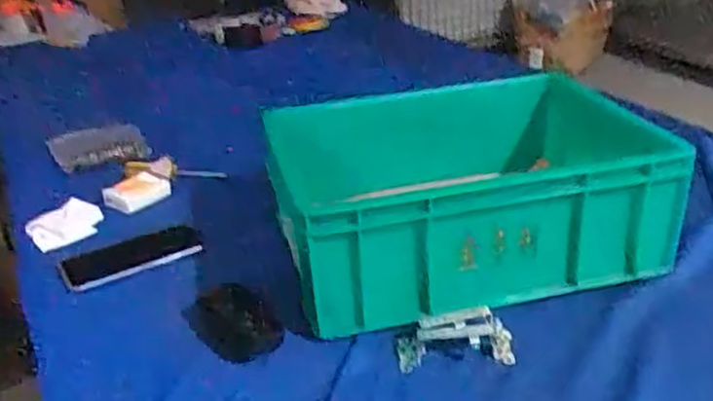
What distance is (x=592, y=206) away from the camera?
2.366 feet

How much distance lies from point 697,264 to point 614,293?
0.119 m

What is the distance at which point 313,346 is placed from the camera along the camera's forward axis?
70.2 centimetres

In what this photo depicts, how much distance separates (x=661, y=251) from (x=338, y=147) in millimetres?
437

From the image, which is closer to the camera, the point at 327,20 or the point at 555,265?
the point at 555,265

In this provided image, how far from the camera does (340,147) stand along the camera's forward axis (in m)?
0.987

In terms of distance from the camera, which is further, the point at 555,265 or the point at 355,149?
the point at 355,149

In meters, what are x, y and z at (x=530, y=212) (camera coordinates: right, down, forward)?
(0.171, 0.012, 0.700)

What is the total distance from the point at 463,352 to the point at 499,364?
0.113 ft

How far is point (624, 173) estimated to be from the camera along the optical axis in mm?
706

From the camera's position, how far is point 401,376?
662 millimetres

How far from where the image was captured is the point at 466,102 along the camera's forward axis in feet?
3.084

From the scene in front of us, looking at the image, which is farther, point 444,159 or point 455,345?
point 444,159

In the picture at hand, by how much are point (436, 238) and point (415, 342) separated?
0.330 feet

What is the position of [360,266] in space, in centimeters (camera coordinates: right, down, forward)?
(0.4, 6.3, 67.6)

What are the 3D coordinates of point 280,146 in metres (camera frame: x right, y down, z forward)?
(-0.106, -0.075, 0.983)

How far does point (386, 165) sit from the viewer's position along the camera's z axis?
3.347 feet

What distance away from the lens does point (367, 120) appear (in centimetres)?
94.1

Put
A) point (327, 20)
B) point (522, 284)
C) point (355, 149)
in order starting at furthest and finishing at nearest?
1. point (327, 20)
2. point (355, 149)
3. point (522, 284)

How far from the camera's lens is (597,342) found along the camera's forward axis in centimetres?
69.2

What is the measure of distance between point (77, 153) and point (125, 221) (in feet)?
0.741

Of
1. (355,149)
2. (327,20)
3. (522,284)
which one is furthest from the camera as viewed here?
(327,20)
